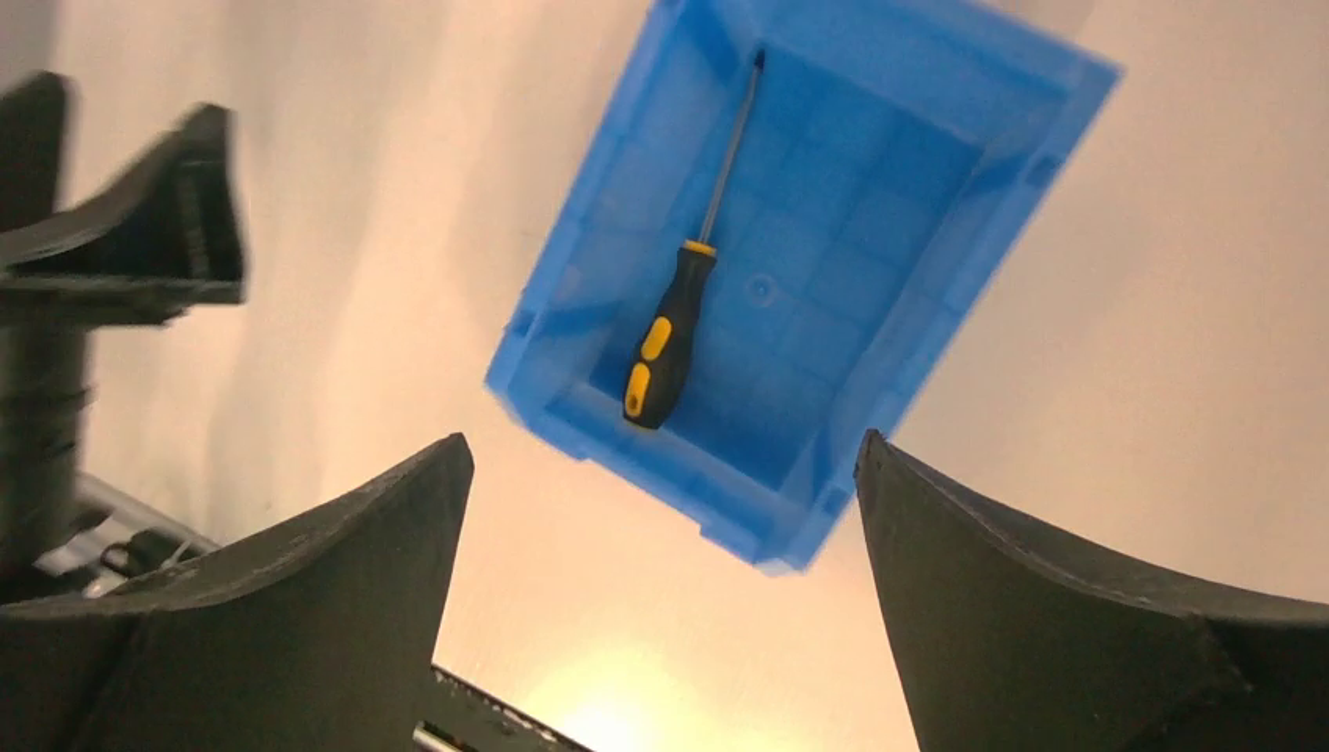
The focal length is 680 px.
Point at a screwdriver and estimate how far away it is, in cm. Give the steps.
Location: (657, 376)
Opposite edges: (642, 425), (759, 52)
Size in pixels = √((759 − 642)² + (425 − 52)²) = 391 px
True size ≈ 19.5 cm
Distance = focal length × true size ÷ size in pixels = 680 × 19.5 ÷ 391 = 33.9 cm
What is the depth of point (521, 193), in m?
0.377
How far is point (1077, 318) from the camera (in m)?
0.327
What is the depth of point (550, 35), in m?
0.356
